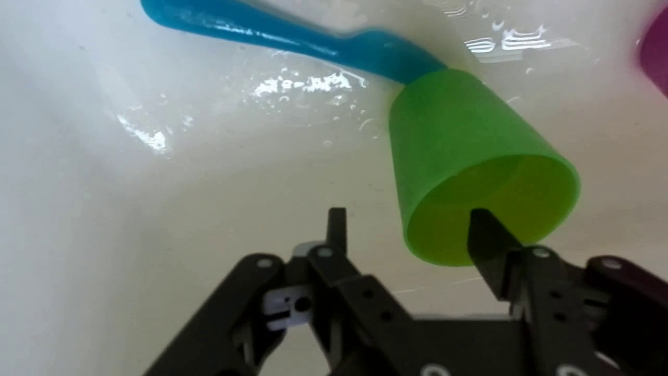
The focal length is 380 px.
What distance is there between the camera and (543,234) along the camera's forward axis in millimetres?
181

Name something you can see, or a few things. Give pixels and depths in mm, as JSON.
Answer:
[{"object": "blue utensil", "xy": [293, 38], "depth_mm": 186}]

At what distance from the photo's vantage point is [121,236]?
225 millimetres

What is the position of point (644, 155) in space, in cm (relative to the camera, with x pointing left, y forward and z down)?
(-21.3, 26.5, -2.4)

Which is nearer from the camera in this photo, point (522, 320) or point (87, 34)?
point (522, 320)

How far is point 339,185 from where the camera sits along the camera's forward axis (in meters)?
0.261

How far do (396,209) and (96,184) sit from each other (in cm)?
19.0

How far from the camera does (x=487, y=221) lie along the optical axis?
5.94 inches

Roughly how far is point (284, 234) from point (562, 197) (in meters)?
0.185

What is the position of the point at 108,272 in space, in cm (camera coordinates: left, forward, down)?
(12.5, 21.1, 4.6)

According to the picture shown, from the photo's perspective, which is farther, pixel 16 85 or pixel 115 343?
pixel 115 343

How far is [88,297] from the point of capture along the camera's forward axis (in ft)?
0.643

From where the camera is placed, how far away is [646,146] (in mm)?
259

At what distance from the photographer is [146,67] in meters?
0.194

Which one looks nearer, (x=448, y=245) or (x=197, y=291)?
(x=448, y=245)

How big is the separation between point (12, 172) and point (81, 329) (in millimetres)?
81

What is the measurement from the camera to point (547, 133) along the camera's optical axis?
246 millimetres

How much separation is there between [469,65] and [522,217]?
86 millimetres
